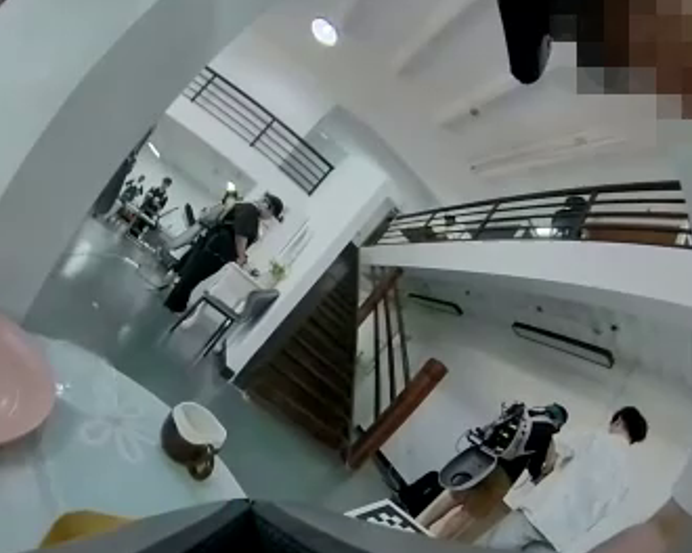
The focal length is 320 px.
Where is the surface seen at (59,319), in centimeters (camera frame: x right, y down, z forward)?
(-149.9, 16.4, 123.7)

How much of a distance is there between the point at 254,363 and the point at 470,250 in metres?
2.664

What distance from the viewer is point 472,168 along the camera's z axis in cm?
588.5

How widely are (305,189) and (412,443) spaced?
13.752 feet

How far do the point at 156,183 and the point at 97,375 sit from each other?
17.065 feet

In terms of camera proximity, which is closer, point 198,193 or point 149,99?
point 149,99

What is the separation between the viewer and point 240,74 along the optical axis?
486.5cm

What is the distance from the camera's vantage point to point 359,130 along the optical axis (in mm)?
5566

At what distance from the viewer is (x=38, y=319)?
108.5cm

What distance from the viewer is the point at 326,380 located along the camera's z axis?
10.305 feet

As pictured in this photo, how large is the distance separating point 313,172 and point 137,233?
3.032 m

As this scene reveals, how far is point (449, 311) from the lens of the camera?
14.252 feet

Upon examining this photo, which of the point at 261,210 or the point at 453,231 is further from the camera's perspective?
the point at 453,231

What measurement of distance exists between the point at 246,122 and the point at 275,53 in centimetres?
130.9

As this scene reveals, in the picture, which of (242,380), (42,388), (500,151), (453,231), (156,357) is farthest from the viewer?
(500,151)

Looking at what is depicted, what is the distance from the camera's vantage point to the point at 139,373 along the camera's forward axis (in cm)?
143.1

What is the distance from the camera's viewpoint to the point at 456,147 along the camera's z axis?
231.23 inches

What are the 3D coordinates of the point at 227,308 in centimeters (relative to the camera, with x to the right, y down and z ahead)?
(-93.9, 24.4, 242.3)

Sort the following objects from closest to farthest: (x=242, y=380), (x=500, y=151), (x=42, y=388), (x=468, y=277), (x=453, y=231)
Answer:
(x=42, y=388), (x=242, y=380), (x=468, y=277), (x=453, y=231), (x=500, y=151)

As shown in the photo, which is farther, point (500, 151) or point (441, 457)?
point (500, 151)

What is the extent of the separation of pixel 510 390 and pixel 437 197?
12.339 feet

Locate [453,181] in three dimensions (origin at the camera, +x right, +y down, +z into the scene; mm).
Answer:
(1959, -1722, 5954)

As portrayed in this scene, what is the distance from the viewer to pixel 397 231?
551.8 centimetres
